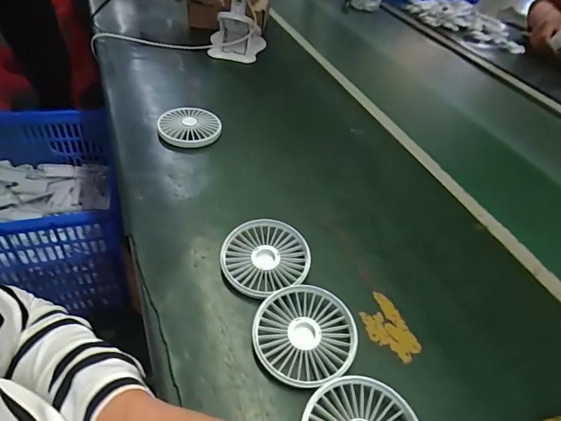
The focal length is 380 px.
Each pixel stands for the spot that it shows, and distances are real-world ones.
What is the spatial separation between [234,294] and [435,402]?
0.644 feet

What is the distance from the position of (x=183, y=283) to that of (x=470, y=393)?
278 mm

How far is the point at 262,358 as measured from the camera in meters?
0.313

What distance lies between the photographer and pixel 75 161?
112.2 centimetres

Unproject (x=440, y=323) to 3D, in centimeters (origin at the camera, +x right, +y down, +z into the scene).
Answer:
(15.9, 11.3, 37.4)

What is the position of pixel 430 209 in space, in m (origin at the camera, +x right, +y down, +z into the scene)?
(0.193, -0.001, 0.482)

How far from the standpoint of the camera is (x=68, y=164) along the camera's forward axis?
111.5 cm

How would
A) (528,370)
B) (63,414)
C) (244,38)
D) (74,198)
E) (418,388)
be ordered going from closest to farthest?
(63,414) → (418,388) → (528,370) → (244,38) → (74,198)

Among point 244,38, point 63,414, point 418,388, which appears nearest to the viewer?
point 63,414

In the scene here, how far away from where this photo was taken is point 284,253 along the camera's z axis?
39.3 cm

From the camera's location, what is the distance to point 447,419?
0.306 m

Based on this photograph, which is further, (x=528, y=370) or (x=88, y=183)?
(x=88, y=183)

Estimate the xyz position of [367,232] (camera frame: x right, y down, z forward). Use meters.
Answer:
(0.100, 0.026, 0.432)

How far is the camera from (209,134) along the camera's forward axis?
0.515 m

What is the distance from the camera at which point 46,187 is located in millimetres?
1060

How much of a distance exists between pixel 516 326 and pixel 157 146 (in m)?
0.469

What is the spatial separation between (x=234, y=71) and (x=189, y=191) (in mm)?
334

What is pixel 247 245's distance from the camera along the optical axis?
1.280 ft

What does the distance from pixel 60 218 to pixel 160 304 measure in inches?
23.38

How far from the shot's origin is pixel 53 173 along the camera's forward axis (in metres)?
1.093

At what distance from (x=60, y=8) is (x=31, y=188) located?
64.4cm

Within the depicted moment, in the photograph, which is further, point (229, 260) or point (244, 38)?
point (244, 38)

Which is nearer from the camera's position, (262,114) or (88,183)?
(262,114)
